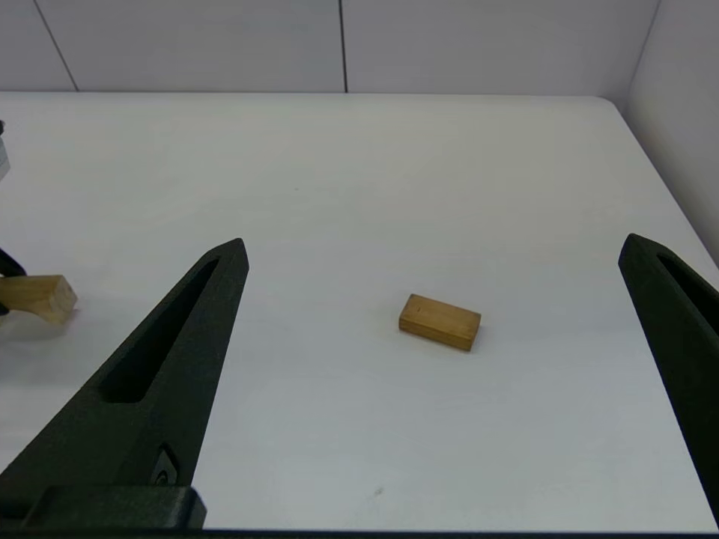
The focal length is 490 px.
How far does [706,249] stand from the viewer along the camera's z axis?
0.433 metres

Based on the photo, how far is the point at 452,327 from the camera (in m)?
0.349

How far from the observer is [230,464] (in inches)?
12.16

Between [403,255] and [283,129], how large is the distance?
0.273m

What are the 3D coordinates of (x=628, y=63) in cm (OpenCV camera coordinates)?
(34.8, -26.7, 60.3)

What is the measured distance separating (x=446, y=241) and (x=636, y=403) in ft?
0.677

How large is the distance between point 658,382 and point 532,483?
0.128 meters

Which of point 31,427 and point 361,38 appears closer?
point 31,427

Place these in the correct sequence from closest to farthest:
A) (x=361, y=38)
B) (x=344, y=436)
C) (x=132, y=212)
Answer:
(x=344, y=436)
(x=132, y=212)
(x=361, y=38)

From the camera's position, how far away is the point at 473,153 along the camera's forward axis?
0.559 m

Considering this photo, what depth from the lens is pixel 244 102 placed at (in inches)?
26.41

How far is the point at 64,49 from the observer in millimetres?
667

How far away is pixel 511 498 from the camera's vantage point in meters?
0.284

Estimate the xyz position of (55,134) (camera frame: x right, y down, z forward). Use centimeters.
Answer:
(-38.0, -17.0, 62.8)

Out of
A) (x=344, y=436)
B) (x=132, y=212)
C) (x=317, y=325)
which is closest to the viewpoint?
(x=344, y=436)

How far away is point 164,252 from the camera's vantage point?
460 millimetres

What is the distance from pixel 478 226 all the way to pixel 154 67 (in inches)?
19.73

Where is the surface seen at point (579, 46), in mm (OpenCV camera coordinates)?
(279, -283, 594)

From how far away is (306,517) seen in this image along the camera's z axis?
0.931 feet

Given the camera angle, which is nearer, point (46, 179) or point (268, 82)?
point (46, 179)

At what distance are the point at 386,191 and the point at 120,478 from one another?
462 mm

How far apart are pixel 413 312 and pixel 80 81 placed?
621 mm

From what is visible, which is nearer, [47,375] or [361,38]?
[47,375]
